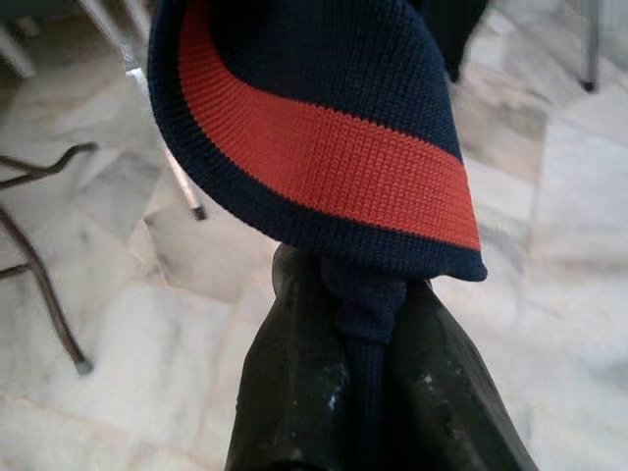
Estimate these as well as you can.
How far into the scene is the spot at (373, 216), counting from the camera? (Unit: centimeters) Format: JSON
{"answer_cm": 5.9}

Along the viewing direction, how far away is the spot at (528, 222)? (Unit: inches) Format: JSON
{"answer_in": 34.4}

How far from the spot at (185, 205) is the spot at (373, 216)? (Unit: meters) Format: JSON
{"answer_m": 0.947}

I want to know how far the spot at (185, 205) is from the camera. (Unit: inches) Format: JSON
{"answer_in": 37.3}

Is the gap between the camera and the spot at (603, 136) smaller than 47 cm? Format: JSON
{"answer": false}

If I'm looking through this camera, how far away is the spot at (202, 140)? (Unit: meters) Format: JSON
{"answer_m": 0.067}

